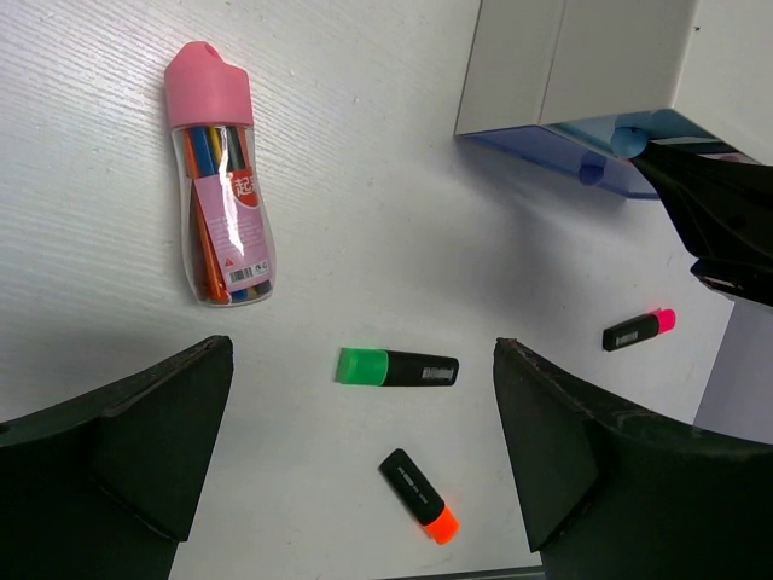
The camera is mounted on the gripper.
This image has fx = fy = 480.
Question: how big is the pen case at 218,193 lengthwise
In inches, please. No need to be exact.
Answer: around 5 in

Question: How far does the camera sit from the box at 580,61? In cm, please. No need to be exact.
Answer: Maybe 26 cm.

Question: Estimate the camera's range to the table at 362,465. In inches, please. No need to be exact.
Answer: Roughly 15 in from the viewpoint.

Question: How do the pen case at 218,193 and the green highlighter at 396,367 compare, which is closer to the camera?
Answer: Pretty sure it's the pen case.

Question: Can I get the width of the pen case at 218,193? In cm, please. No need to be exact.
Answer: 4 cm or so.

